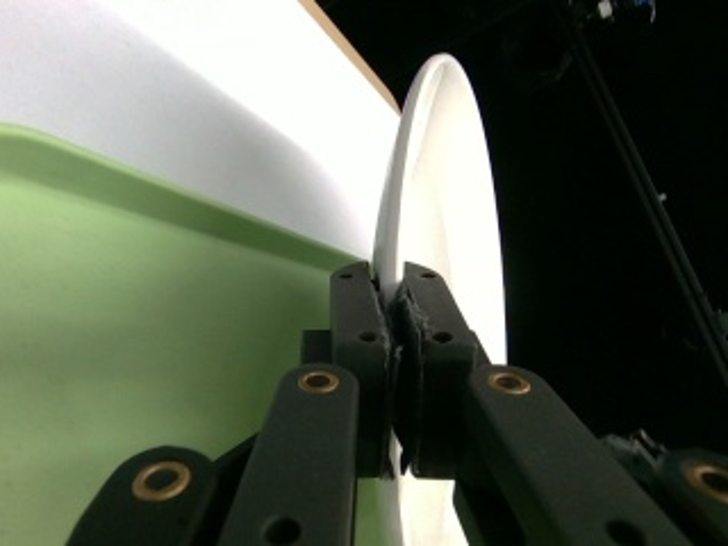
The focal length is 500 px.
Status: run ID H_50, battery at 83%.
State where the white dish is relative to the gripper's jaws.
The white dish is held by its rim between the gripper's jaws.

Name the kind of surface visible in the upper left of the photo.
A plain white surface

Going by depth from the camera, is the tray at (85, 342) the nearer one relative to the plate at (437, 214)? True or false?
True

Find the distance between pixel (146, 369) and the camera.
About 14.1 cm.

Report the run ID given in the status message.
H_50

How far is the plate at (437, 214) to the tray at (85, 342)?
Roughly 16.6 cm in a straight line.

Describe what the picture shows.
A black robotic gripper holds a white plate or bowl on edge beside a green tray on a white surface, with a dark background behind.

